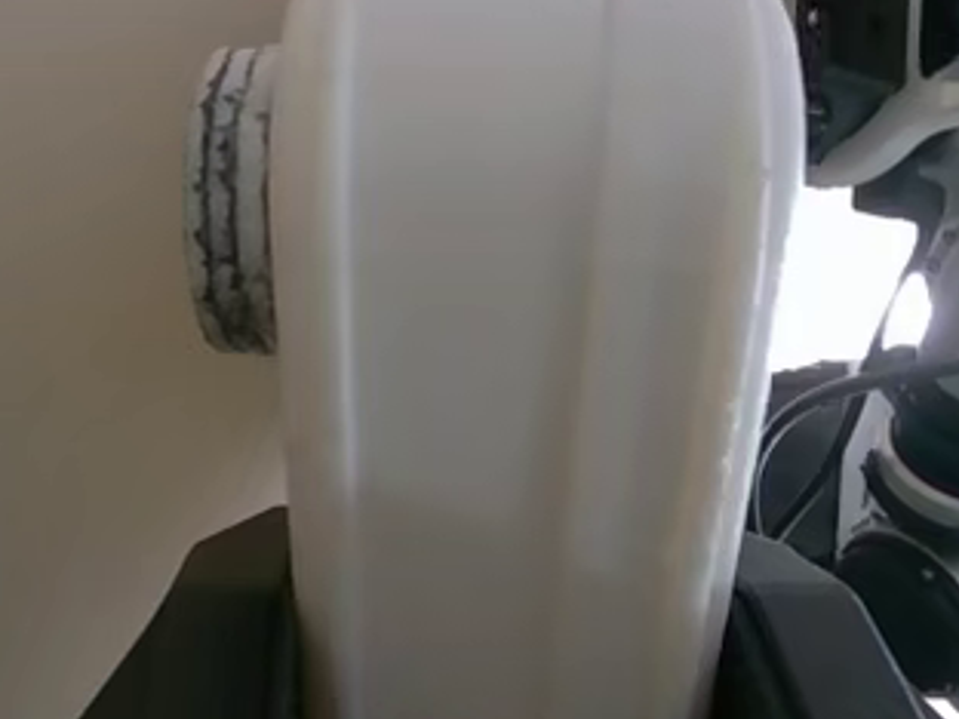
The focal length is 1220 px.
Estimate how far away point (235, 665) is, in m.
0.066
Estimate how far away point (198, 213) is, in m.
0.070
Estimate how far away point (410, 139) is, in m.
0.060
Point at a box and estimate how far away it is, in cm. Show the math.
Position in the image: (533, 483)
Endpoints: (290, 508), (745, 508)
Apparent size = 745 - 290 = 455 px
True size ≈ 2.4 cm
Depth = focal length · true size / apparent size = 1220 · 2.4 / 455 = 6.4 cm
